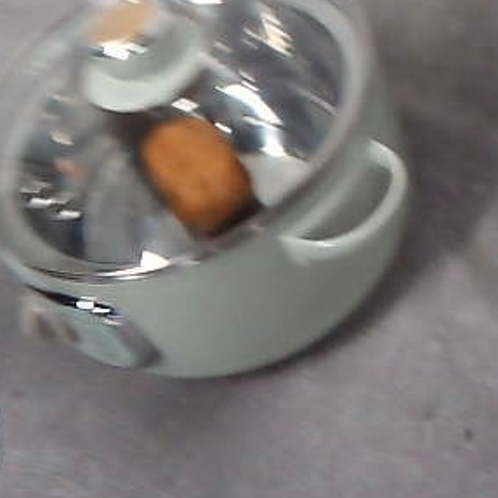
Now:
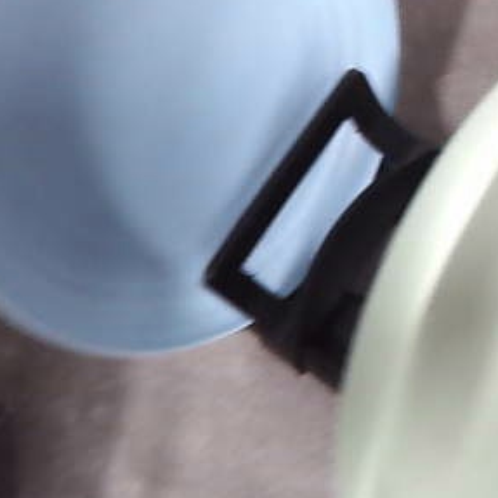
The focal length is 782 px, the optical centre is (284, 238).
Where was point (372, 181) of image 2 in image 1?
out of view
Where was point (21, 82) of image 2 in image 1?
out of view
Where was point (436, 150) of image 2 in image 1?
out of view
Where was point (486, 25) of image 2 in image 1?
out of view
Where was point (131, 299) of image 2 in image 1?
out of view
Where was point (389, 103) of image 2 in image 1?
out of view
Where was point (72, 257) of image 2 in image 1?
out of view
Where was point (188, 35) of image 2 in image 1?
out of view
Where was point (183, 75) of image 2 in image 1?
out of view
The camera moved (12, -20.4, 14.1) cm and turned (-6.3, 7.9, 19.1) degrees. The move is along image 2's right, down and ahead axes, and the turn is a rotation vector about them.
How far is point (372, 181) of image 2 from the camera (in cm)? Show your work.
In image 1: out of view, so can't triangulate
Estimated depth ≈ 34.9 cm
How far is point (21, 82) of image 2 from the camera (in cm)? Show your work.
In image 1: out of view, so can't triangulate
Estimated depth ≈ 26.8 cm
